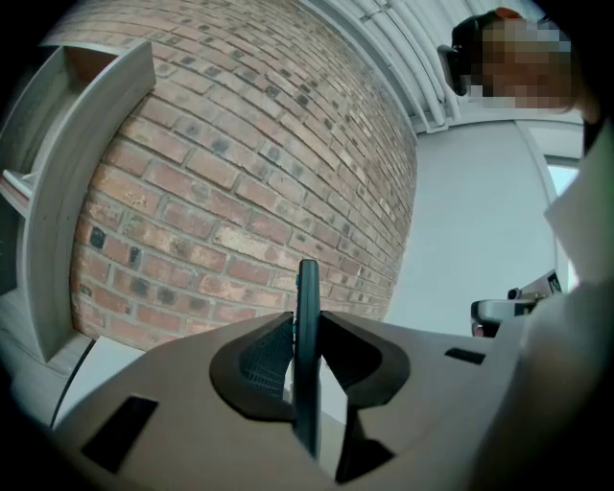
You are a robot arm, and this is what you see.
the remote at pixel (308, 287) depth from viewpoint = 10 centimetres.
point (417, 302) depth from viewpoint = 77 centimetres.
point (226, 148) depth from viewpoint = 26 centimetres.
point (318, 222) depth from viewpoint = 44 centimetres.
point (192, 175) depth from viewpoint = 24 centimetres.
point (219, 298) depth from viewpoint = 30 centimetres.
